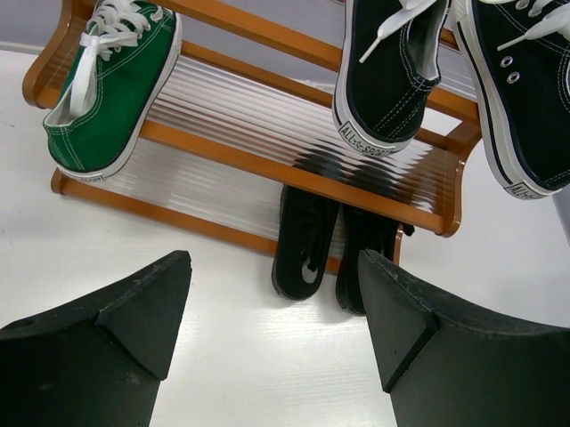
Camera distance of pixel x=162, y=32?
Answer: 37.1 cm
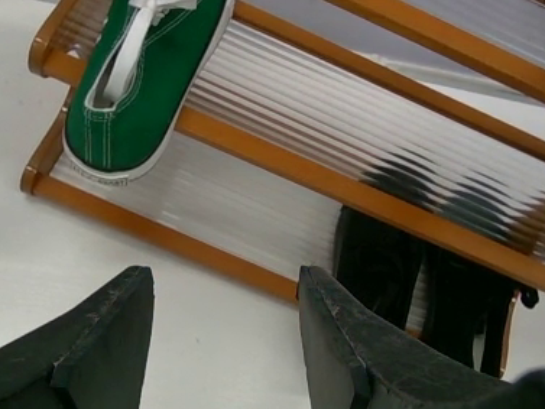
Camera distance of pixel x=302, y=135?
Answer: 47.6 cm
